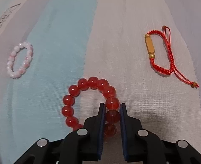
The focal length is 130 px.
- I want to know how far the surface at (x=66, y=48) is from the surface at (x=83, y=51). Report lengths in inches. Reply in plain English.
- In the real scene, the surface at (x=66, y=48) and the surface at (x=83, y=51) are separated by 1.2 in, point to point.
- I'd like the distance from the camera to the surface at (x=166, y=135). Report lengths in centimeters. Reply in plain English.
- The z-distance from the camera to the surface at (x=166, y=135) is 11.9 cm.
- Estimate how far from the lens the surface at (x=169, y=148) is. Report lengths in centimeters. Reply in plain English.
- Relative to the camera, the surface at (x=169, y=148) sits at a depth of 6.3 cm.
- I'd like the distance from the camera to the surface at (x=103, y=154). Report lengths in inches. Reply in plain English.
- The camera is separated from the surface at (x=103, y=154) by 4.9 in.
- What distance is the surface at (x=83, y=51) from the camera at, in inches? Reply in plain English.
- The surface at (x=83, y=51) lies at roughly 7.3 in from the camera.
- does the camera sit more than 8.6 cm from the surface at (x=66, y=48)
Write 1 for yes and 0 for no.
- 1
